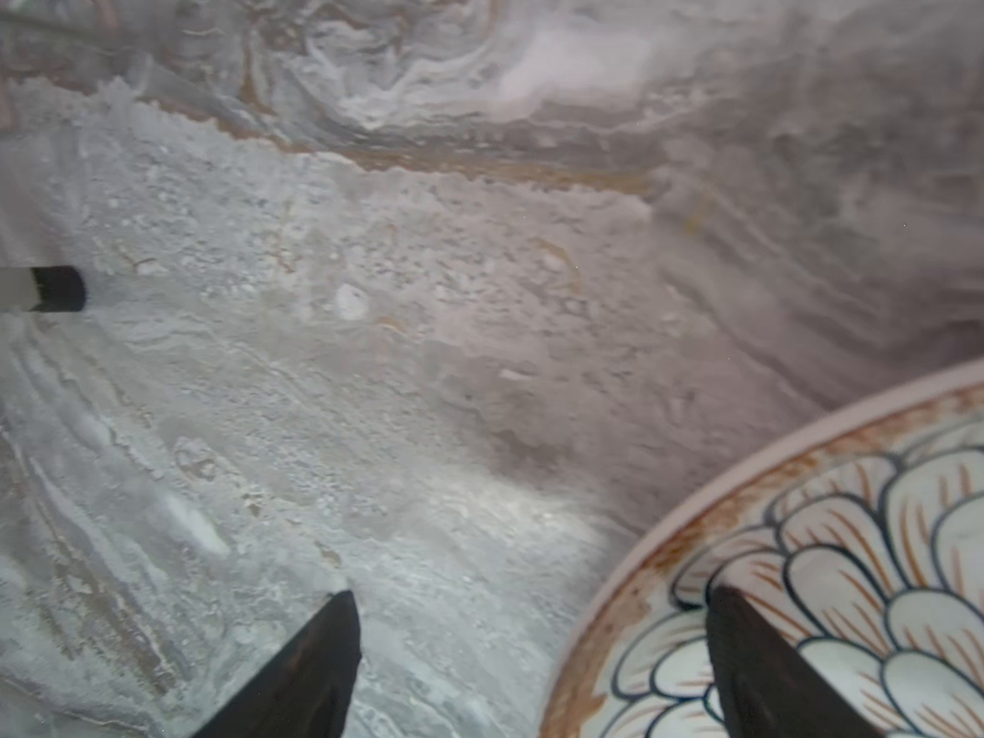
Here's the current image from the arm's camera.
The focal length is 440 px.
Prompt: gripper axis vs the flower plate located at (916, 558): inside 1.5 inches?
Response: no

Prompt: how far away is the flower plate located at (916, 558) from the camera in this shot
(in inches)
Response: 3.6

